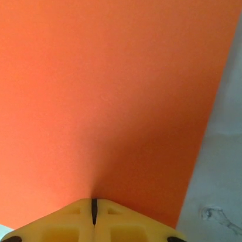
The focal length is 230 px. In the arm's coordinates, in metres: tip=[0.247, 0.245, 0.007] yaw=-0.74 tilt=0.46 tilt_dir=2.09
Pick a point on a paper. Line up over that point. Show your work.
Paper: pixel (95, 87)
Going straight down, the gripper lands at: (97, 210)
Error right in the picture ≈ -0.001 m
Error up in the picture ≈ 0.051 m
Picture right, in the arm's axes = (cos(yaw), sin(yaw)) = (cos(-0.74), sin(-0.74)) = (0.738, -0.674)
Picture up, in the arm's axes = (-sin(yaw), cos(yaw)) = (0.674, 0.738)
Move = error right * picture right + error up * picture up = -0.001 * (0.738, -0.674) + 0.051 * (0.674, 0.738) = (0.034, 0.038) m
Target = tip + move = (0.247, 0.245) + (0.034, 0.038) = (0.281, 0.283) m
Distance to move = sqrt(0.034^2 + 0.038^2) = 0.051 m
Lined up before moving (within 0.02 m)? 0.051 >= 0.02, so no
